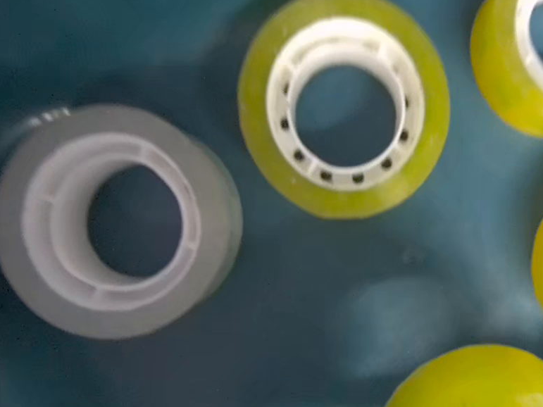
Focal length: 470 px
Query: Guess how far pixel <313, 355> is from the lens.
Options: 18.3cm | 8.5cm | 5.8cm | 12.5cm
Result: 12.5cm
Query: Guess how far pixel <165, 342> is from the lens.
Options: 12.9cm | 24.8cm | 3.5cm | 6.7cm
Result: 12.9cm
Query: Need depth of pixel <7, 236> from the camera.
Options: 11.8cm | 7.5cm
Result: 11.8cm
Query: What distance separates pixel <449, 336> from the camera?
Options: 3.8cm | 21.4cm | 12.0cm | 6.8cm
Result: 12.0cm
Query: Would pixel <173, 281> be more than 20cm from the camera in this shot?
Options: No | Yes
Result: No
Query: Q: distance between pixel <173, 281> and pixel <313, 355>?
Options: 7.2cm | 1.2cm | 2.2cm | 3.9cm
Result: 3.9cm
Query: How far is pixel <348, 343> from where the picture was taken?
Options: 12.4cm | 7.0cm | 4.0cm
Result: 12.4cm
Query: Distance from pixel <341, 320> to pixel <449, 336>?
Options: 3.0cm | 6.2cm
Result: 3.0cm
